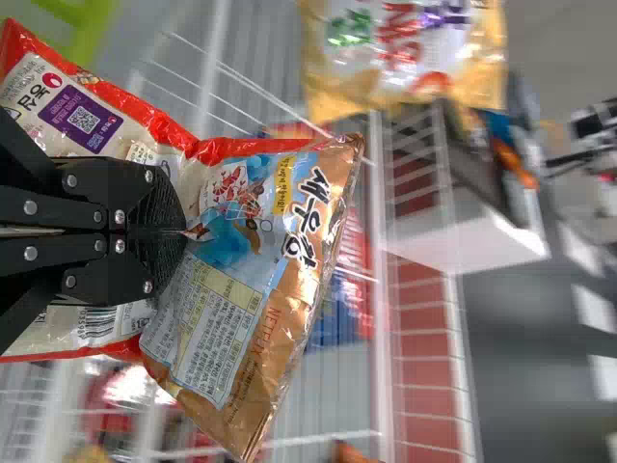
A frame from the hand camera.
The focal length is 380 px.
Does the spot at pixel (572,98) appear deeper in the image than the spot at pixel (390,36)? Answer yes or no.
yes
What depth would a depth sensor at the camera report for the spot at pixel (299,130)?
Somewhere near 0.45 m.
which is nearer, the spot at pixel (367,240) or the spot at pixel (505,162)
Closer: the spot at pixel (367,240)
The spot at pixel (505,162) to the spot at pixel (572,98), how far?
That's roughly 0.95 m.
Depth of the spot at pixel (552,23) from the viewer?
The depth is 1.64 m.
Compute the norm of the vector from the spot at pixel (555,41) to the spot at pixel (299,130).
Approximately 1.84 m.
